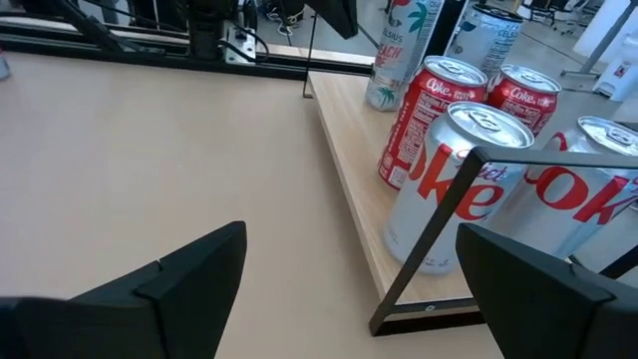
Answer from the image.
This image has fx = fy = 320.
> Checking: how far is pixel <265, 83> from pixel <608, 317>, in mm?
572 millimetres.
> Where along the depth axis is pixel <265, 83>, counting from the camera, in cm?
57.1 centimetres.
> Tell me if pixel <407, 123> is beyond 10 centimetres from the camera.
Yes.
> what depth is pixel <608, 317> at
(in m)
0.056 metres.
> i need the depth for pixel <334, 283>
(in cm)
28.4 centimetres.
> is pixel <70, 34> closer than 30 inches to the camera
Yes.
